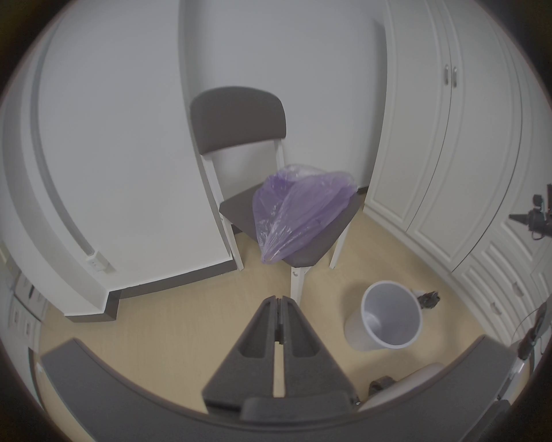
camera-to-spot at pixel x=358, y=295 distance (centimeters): 61.9
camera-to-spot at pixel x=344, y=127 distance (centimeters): 86.5
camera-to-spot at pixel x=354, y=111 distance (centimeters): 81.5
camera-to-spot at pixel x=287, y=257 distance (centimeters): 30.9
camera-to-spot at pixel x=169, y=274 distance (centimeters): 63.0
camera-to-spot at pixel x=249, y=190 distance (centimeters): 54.9
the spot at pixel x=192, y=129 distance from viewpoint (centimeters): 38.1
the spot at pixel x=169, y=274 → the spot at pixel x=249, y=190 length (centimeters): 58.3
